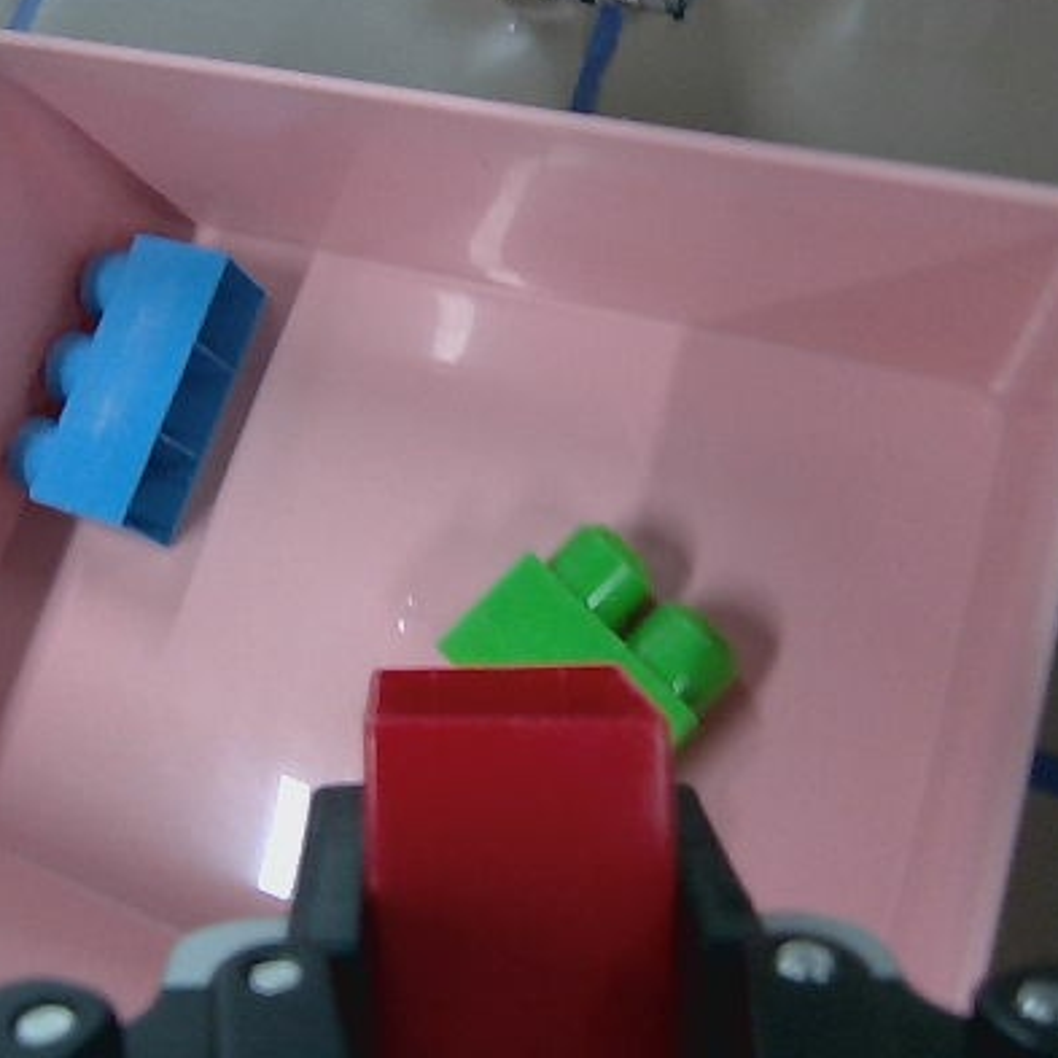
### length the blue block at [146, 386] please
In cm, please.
Roughly 9.5 cm.

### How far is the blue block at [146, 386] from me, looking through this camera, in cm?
Approximately 40.2 cm.

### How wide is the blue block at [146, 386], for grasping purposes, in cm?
The blue block at [146, 386]: about 6.1 cm.

